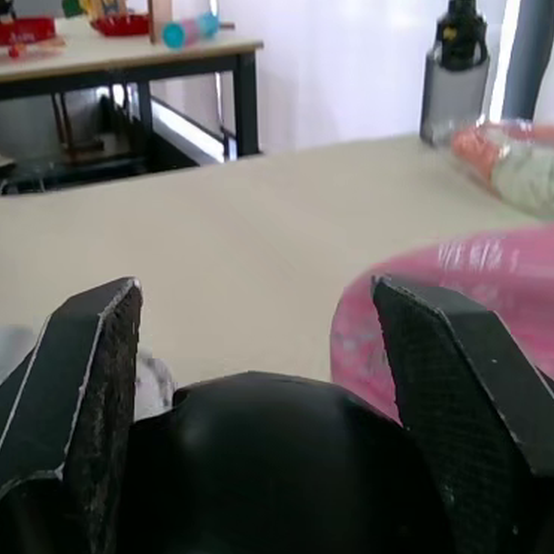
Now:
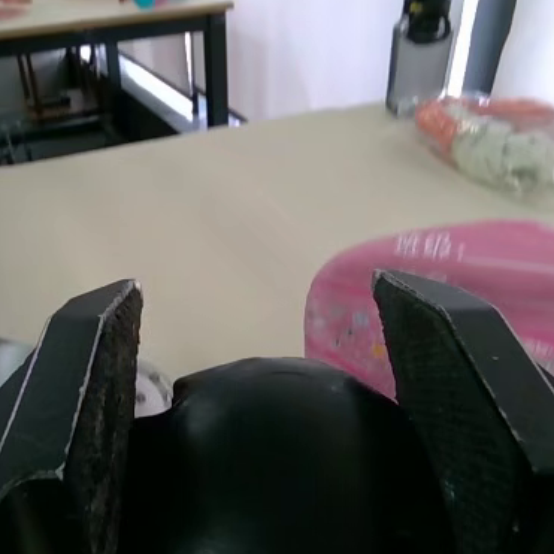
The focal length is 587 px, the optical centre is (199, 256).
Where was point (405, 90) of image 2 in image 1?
[440, 116]
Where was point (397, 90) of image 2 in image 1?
[432, 117]
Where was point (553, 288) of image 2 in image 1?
out of view
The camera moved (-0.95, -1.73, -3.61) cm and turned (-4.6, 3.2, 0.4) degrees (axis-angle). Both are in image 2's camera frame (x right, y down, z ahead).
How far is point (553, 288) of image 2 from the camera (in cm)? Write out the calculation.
In image 1: out of view, so can't triangulate
Depth: about 27.8 cm
